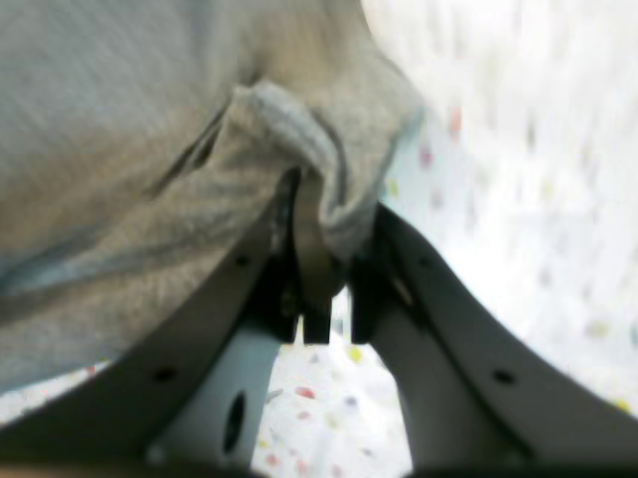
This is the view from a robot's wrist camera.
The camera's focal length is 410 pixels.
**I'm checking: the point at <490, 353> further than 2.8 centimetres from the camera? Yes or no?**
Yes

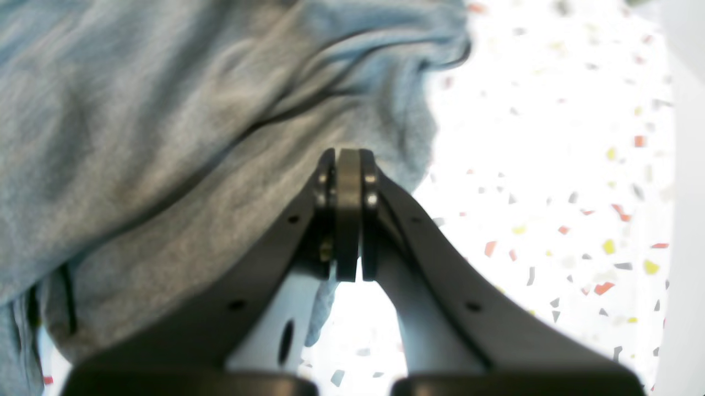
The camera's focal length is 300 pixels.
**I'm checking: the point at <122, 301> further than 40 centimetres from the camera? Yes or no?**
No

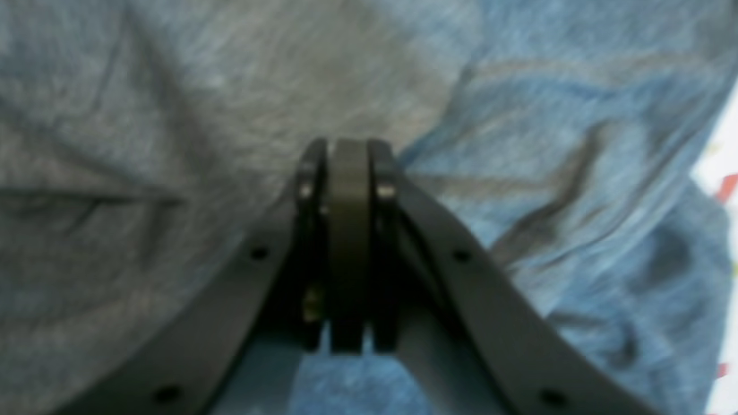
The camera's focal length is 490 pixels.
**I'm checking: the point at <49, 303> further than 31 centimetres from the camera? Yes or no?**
No

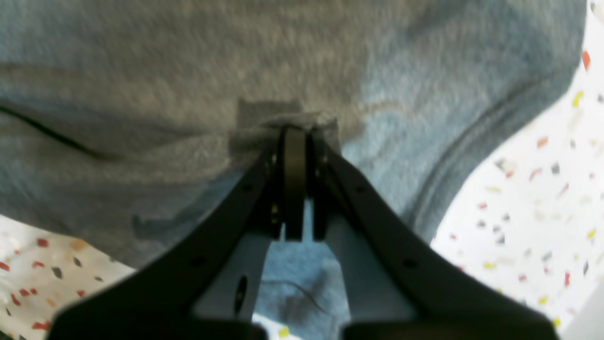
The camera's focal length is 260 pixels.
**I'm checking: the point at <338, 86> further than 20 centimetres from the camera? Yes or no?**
No

